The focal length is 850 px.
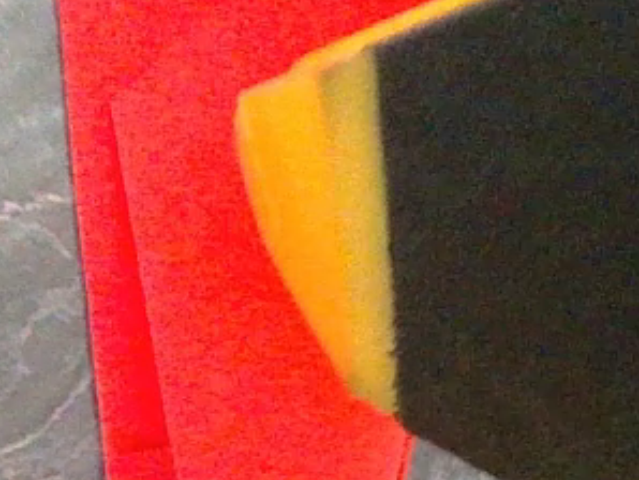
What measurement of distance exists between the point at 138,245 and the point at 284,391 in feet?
0.087

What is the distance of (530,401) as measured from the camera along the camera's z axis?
0.072 m

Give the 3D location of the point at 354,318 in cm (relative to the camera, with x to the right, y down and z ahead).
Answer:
(0.3, 0.7, 7.7)

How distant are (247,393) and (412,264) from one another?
45mm

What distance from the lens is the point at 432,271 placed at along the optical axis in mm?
72

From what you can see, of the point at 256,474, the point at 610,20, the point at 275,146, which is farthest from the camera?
the point at 256,474

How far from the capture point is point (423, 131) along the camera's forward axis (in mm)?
68

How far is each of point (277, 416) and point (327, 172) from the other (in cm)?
4.8

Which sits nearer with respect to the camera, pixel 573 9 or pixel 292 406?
pixel 573 9

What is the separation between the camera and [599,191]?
0.204 ft

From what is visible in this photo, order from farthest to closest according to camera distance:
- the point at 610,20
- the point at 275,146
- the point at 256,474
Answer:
the point at 256,474
the point at 275,146
the point at 610,20

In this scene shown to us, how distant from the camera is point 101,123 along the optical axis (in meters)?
0.105

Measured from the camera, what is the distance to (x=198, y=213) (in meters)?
0.109

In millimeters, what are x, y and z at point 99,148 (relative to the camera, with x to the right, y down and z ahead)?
(-25, -10, 105)

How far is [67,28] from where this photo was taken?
0.105m

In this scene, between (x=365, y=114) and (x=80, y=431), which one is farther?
(x=80, y=431)

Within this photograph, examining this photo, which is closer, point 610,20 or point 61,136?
point 610,20

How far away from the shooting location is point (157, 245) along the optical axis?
107 mm

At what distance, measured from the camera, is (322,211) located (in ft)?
0.254

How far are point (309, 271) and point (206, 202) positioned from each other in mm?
29

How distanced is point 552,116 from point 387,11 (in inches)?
2.59

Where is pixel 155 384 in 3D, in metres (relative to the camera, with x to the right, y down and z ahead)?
(-0.020, 0.018, 0.105)

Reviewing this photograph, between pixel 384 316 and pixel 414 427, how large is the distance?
0.48 inches
